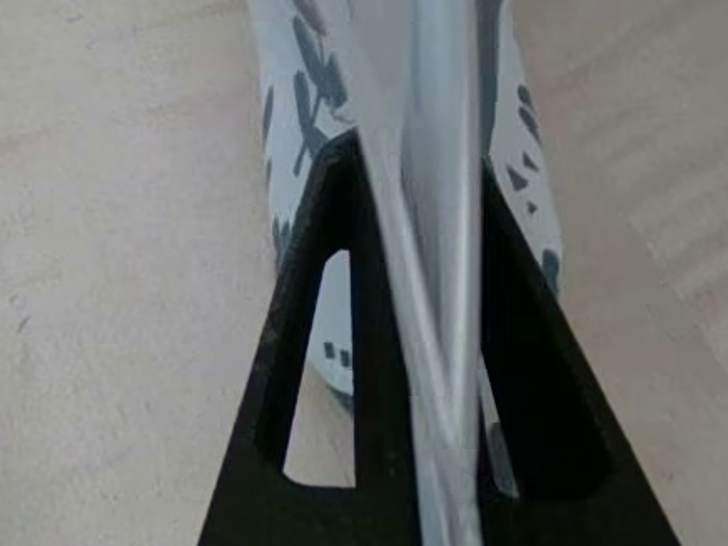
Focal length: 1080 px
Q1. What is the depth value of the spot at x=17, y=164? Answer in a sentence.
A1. The spot at x=17, y=164 sits 18.4cm from the camera.

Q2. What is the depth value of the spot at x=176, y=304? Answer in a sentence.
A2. The spot at x=176, y=304 sits 17.3cm from the camera.

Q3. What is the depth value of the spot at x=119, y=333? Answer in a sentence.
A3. The spot at x=119, y=333 sits 17.1cm from the camera.

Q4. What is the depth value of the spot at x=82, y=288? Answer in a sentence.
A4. The spot at x=82, y=288 sits 17.4cm from the camera.

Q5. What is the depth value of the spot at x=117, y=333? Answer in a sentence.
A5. The spot at x=117, y=333 sits 17.1cm from the camera.

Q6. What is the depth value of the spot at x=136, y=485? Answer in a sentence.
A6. The spot at x=136, y=485 sits 16.1cm from the camera.

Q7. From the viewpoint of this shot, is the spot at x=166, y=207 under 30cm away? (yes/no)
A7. yes

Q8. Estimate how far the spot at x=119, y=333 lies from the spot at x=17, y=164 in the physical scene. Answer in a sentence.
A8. The distance of the spot at x=17, y=164 from the spot at x=119, y=333 is about 3.8cm.

